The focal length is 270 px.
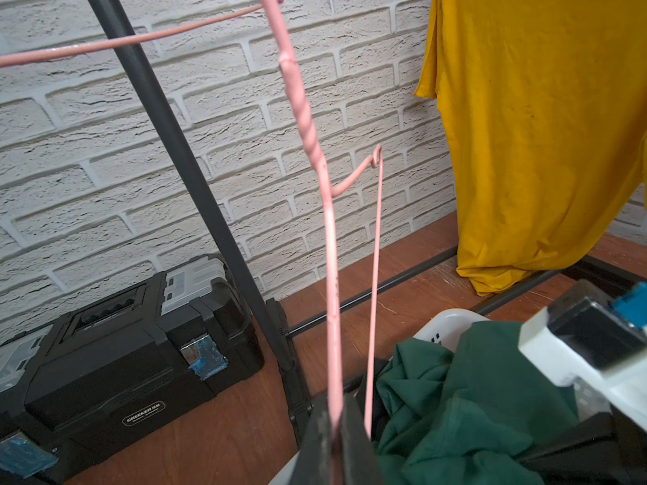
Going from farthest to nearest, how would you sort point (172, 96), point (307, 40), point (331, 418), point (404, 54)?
point (404, 54), point (307, 40), point (172, 96), point (331, 418)

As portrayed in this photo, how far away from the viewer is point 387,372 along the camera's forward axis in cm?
32.6

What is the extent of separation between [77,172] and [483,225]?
28.17 inches

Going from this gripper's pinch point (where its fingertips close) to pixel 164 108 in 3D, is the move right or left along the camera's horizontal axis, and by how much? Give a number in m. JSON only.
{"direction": "left", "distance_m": 0.158}

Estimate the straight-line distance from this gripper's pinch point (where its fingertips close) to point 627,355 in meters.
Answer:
0.172

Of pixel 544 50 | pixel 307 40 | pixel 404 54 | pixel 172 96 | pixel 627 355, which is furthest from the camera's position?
pixel 404 54

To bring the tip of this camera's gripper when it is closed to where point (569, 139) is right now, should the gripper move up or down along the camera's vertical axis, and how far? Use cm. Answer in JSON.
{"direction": "up", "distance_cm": 18.0}

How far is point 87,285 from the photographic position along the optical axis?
0.549m

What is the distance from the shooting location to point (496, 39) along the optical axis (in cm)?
39.4

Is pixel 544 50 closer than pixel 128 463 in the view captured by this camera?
Yes

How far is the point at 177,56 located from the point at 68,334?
1.508ft

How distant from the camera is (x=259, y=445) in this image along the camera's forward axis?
0.414 metres

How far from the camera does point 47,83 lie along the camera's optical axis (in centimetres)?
42.9

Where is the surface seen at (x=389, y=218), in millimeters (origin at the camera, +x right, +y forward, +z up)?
(183, 745, 61)

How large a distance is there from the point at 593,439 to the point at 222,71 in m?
0.632

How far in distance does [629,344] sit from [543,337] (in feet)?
0.126

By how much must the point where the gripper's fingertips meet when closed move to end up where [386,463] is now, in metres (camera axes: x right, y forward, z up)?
(0.049, 0.127, -0.121)

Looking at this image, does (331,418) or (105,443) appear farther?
(105,443)

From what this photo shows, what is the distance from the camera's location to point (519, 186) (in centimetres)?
42.0

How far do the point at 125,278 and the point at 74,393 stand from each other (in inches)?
8.89

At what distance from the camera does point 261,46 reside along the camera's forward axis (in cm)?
50.5

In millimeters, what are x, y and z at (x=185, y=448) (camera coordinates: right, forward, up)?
(-225, 448, -316)

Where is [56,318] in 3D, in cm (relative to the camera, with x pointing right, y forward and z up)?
(-51.6, 55.1, -13.8)

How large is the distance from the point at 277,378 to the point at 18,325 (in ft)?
1.618

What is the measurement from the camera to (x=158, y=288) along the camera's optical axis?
1.638 ft

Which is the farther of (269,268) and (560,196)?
(269,268)

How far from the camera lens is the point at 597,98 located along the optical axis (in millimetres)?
302
